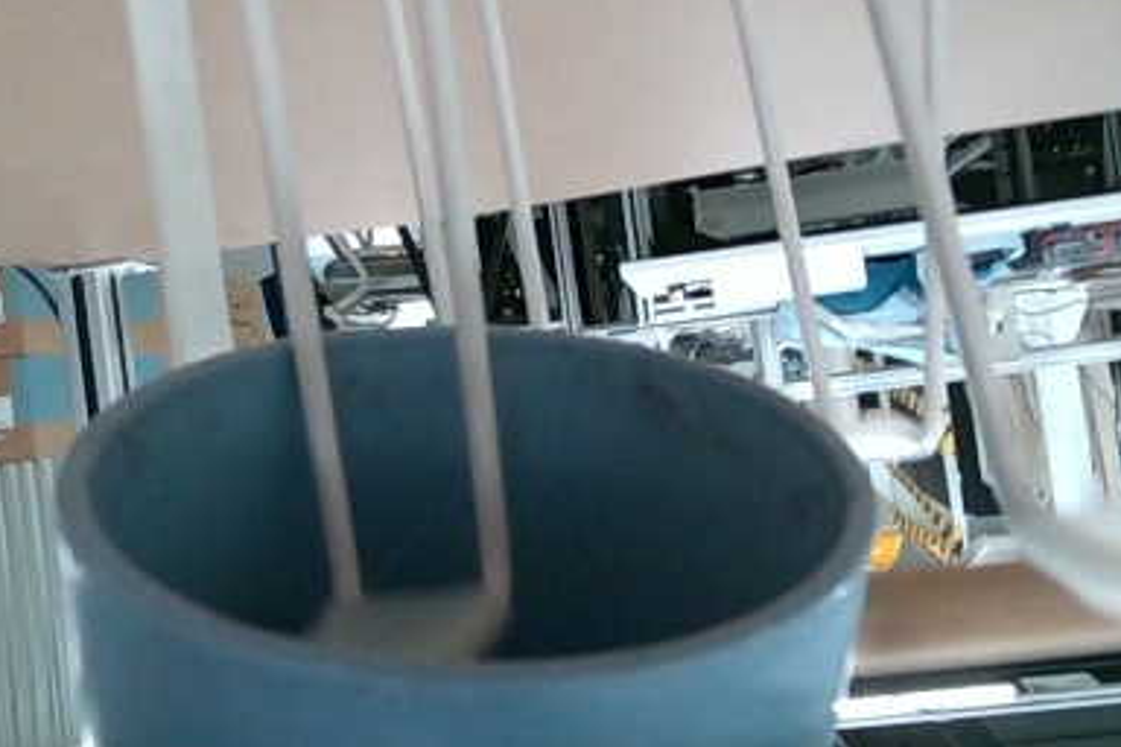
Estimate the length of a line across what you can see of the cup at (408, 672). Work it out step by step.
True size ~ 5.8 cm
Endpoints: (83, 672), (842, 672)
Size in the image = 842 - 83 = 759 px
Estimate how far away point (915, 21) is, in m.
0.477
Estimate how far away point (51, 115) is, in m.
0.456
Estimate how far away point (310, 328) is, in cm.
13.0
